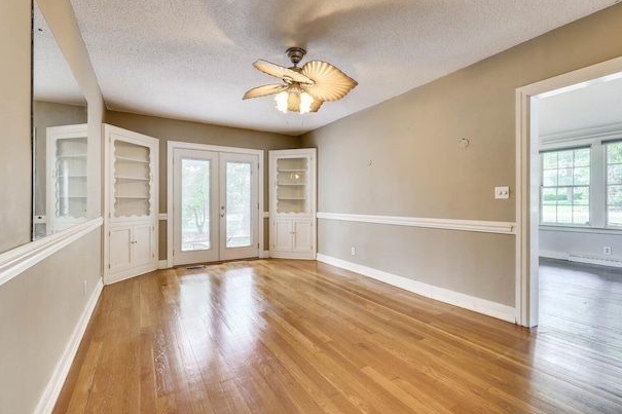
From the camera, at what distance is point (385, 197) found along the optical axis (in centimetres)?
424

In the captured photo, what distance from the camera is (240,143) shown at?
18.9 feet

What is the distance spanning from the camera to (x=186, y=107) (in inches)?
176

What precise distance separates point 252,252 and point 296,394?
4.28 m

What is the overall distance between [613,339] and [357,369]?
223 centimetres

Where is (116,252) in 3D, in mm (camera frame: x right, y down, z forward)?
(-2800, 651, 4179)

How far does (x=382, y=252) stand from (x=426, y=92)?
7.24 feet

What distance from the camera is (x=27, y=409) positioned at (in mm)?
1324

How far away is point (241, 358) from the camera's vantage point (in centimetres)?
215

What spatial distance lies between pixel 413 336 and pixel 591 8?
2.90 meters

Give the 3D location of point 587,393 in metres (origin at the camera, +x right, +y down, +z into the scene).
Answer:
(1.65, 1.12, 1.76)

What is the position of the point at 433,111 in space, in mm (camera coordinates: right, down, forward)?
(1473, -1154, 3525)

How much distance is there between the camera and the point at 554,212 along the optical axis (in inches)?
245

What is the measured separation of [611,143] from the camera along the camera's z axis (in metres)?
5.39

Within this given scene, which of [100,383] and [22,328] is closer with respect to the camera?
[22,328]

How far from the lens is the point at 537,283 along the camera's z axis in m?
2.73

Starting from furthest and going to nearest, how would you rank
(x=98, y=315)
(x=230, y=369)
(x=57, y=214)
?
(x=98, y=315) > (x=230, y=369) > (x=57, y=214)

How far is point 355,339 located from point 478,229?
5.76 ft

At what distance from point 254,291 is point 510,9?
372 cm

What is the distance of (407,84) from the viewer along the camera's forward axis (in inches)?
143

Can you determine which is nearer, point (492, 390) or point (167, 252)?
point (492, 390)

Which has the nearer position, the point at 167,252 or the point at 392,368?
the point at 392,368

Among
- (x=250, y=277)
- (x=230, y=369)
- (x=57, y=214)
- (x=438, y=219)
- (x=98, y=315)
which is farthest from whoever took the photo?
(x=250, y=277)
